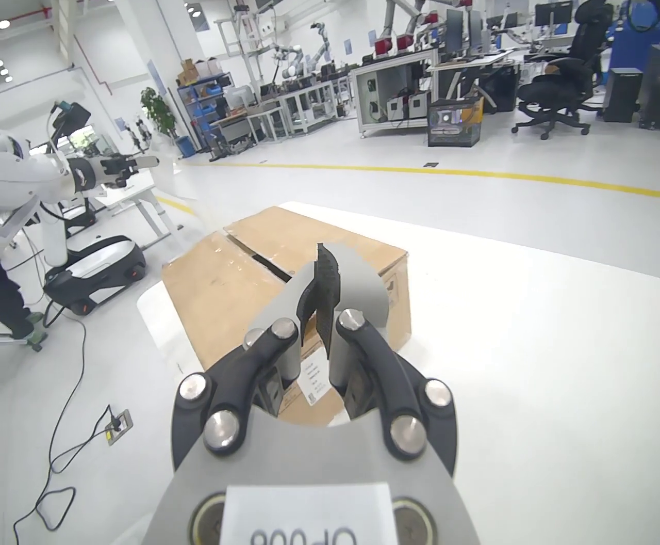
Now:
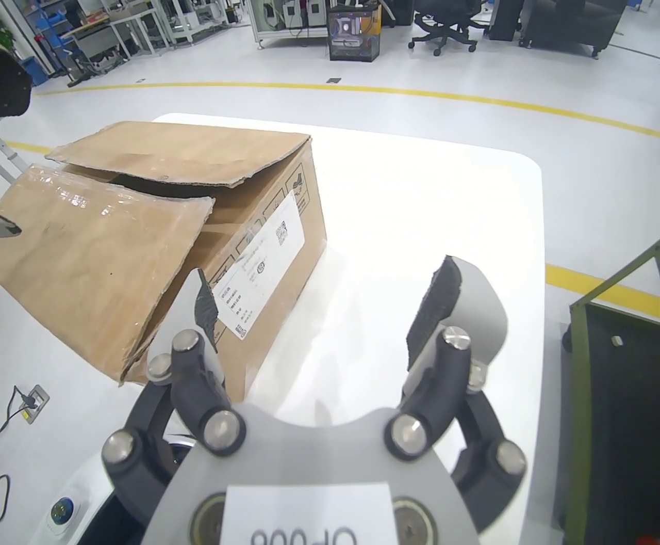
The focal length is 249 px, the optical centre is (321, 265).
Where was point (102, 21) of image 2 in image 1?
[241, 115]
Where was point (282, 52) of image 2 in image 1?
[382, 140]
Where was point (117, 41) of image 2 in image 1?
[250, 130]
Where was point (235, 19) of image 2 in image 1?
[343, 114]
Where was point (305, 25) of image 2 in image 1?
[406, 117]
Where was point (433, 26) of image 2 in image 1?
[538, 111]
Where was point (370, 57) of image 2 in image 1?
[470, 142]
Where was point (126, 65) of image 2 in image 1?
[254, 149]
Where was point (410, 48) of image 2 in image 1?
[514, 133]
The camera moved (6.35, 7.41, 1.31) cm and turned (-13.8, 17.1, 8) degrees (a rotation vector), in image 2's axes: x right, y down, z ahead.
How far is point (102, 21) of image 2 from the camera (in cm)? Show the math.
In image 1: (241, 115)
Lens distortion: too large to triangulate
Depth: about 322.1 cm
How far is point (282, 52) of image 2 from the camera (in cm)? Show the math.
In image 1: (382, 140)
Lens distortion: too large to triangulate
Depth: about 274.2 cm
